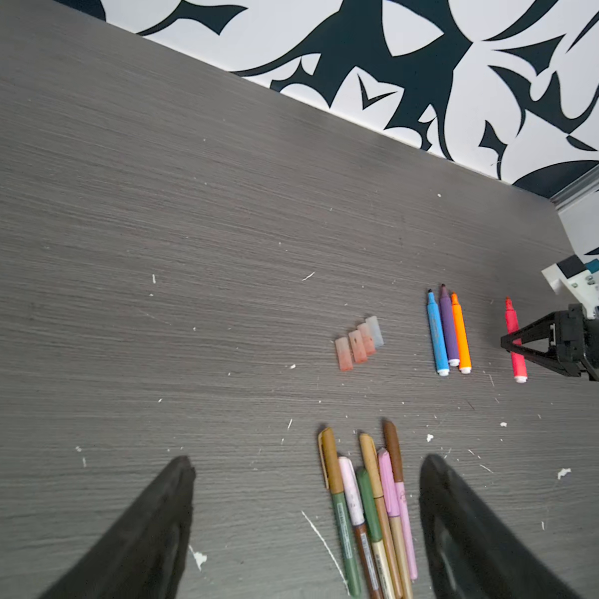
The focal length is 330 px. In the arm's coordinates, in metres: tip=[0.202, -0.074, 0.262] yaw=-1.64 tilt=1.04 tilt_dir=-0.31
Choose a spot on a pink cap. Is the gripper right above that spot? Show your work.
Pink cap: at (386, 472)
Going straight down, the gripper lands at: (193, 489)
Offset right in the image ≈ 0.199 m
Offset up in the image ≈ 0.013 m
Image right, in the arm's axes = (cos(yaw), sin(yaw)) = (cos(-1.64), sin(-1.64)) = (-0.069, -0.998)
Image up, in the arm's axes = (-sin(yaw), cos(yaw)) = (0.998, -0.069)
Move = offset right * image right + offset up * image up = 0.199 * (-0.069, -0.998) + 0.013 * (0.998, -0.069) = (-0.001, -0.199) m
New position = tip + move = (0.202, -0.074) + (-0.001, -0.199) = (0.201, -0.273) m
Length of the move = sqrt((-0.001)^2 + (-0.199)^2) = 0.199 m
Lined up (within 0.02 m)? 0.199 >= 0.02, so no
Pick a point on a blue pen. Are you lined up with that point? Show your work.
Blue pen: at (433, 306)
Going straight down, the gripper lands at: (193, 489)
Offset right in the image ≈ 0.309 m
Offset up in the image ≈ 0.219 m
Image right, in the arm's axes = (cos(yaw), sin(yaw)) = (cos(-1.64), sin(-1.64)) = (-0.069, -0.998)
Image up, in the arm's axes = (-sin(yaw), cos(yaw)) = (0.998, -0.069)
Move = offset right * image right + offset up * image up = 0.309 * (-0.069, -0.998) + 0.219 * (0.998, -0.069) = (0.197, -0.323) m
New position = tip + move = (0.202, -0.074) + (0.197, -0.323) = (0.399, -0.397) m
Length of the move = sqrt(0.197^2 + (-0.323)^2) = 0.378 m
Lined up (within 0.02 m)? 0.378 >= 0.02, so no
